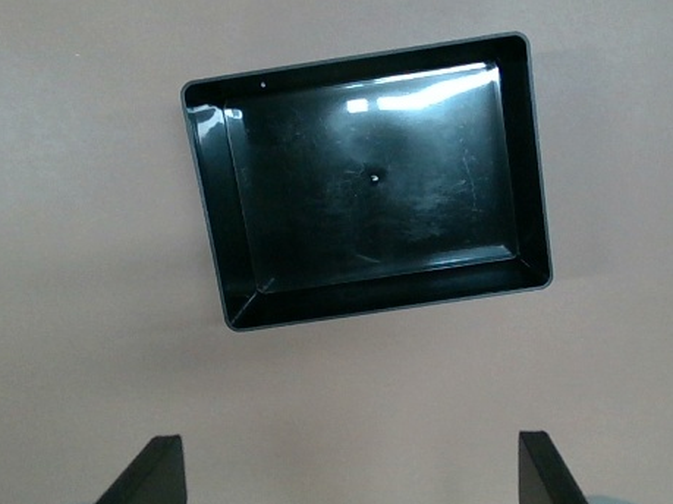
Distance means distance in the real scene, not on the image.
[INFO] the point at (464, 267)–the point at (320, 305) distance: 16.7 cm
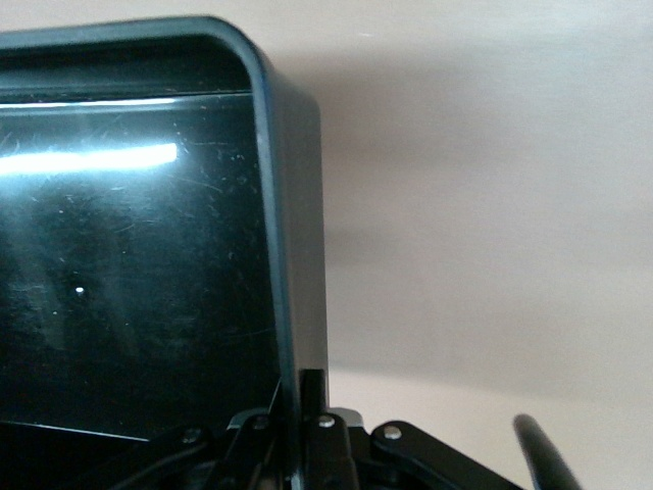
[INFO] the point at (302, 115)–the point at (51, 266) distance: 19.0 cm
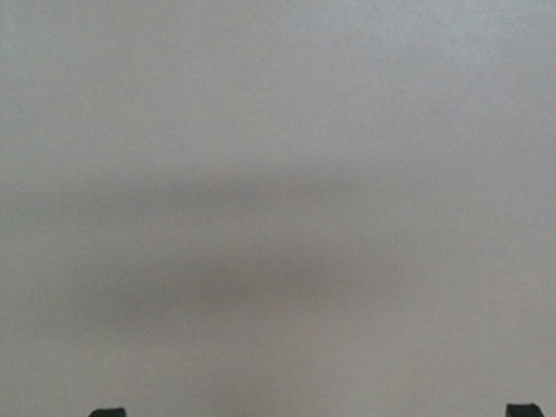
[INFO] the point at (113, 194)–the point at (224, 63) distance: 17.8 cm
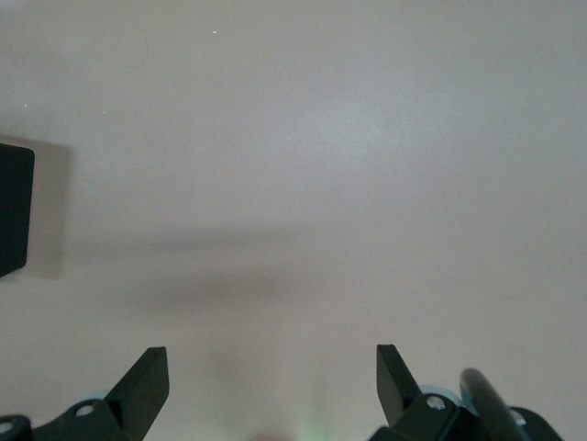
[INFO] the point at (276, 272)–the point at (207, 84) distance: 36.0 cm
